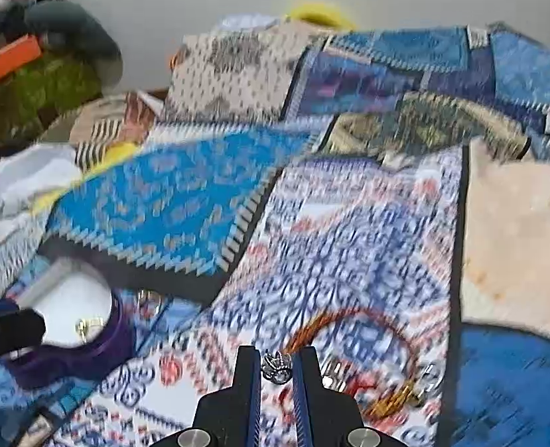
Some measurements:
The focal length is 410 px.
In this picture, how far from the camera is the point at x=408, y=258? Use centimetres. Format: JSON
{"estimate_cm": 22.3}
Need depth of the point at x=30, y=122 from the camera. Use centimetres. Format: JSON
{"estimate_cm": 139.2}
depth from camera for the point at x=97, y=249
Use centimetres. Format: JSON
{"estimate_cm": 33.1}
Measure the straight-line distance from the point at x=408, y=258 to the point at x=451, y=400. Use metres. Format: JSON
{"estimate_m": 0.090}
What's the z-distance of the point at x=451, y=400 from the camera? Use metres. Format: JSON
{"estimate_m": 0.151}
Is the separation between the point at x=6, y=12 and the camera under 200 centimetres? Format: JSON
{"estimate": true}
